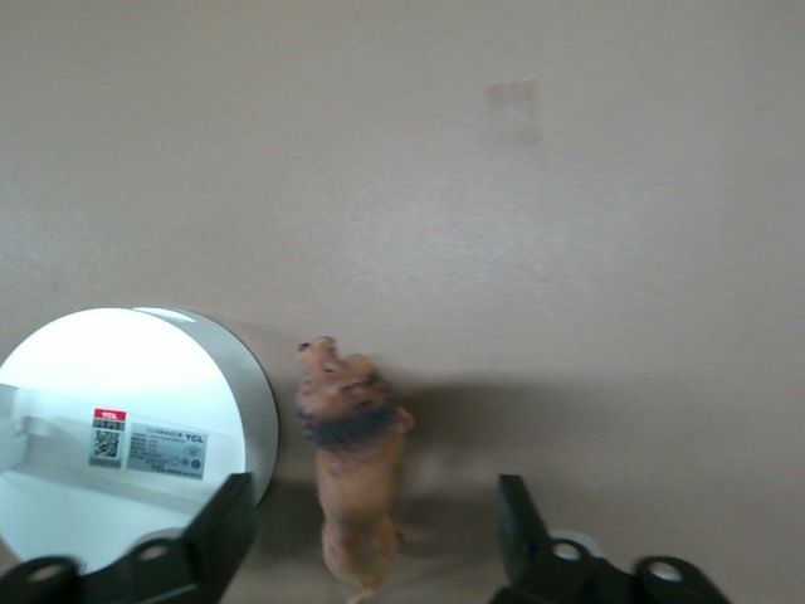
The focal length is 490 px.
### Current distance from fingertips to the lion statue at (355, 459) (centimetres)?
roughly 1.3 centimetres

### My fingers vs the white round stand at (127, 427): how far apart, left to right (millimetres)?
left by 109 millimetres

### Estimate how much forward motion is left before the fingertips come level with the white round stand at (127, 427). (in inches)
roughly 1.7 inches

